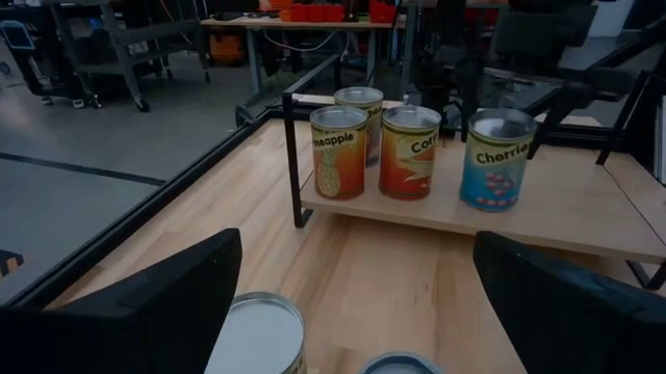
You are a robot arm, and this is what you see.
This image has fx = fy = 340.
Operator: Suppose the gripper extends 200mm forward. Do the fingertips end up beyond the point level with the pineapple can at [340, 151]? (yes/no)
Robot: No
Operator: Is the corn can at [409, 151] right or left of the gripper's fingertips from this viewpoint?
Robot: right
